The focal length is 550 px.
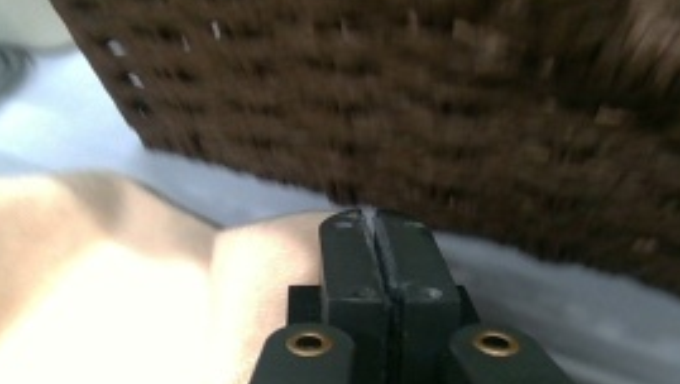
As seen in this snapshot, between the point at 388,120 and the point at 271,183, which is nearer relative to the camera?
the point at 388,120

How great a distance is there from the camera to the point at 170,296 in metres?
0.139

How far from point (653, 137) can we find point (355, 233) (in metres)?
0.057

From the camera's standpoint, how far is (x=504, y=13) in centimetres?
9.1

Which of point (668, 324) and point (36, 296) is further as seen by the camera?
point (36, 296)

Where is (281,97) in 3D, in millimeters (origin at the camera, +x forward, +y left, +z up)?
(140, 15, 24)

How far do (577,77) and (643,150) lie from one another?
0.067 feet

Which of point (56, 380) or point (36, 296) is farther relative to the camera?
point (36, 296)

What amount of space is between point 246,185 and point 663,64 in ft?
0.387

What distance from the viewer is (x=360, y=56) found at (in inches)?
4.72

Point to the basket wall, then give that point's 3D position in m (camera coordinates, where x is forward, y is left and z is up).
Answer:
(484, 54), at (0.104, -0.027, 0.025)

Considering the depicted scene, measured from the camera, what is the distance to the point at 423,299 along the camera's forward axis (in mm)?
77

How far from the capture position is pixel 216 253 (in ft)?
0.482

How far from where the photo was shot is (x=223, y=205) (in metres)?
0.166

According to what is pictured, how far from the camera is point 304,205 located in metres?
0.160

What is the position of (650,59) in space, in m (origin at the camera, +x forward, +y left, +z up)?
(0.083, -0.045, 0.019)

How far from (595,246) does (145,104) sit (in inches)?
5.30

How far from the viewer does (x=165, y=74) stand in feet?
0.515
